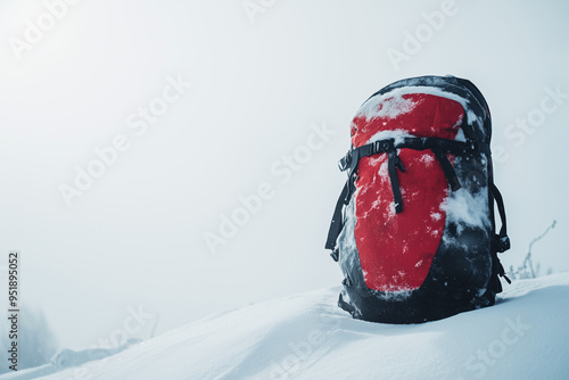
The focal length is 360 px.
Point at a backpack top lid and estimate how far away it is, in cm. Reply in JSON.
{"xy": [417, 97], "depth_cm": 80.0}
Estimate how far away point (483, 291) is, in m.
0.721
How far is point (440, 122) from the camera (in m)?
0.778
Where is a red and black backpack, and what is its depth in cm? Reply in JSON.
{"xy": [419, 204], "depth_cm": 73.9}
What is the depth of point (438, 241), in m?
0.714
